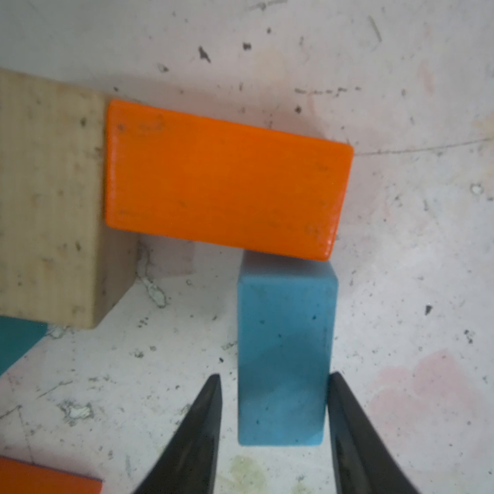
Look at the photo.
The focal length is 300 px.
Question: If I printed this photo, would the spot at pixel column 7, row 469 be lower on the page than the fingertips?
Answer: yes

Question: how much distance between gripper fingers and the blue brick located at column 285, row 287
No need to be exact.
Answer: 4 cm

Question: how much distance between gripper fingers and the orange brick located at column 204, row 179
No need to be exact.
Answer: 7 cm

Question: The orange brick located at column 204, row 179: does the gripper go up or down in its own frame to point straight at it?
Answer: up

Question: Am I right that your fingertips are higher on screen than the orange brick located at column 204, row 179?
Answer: no

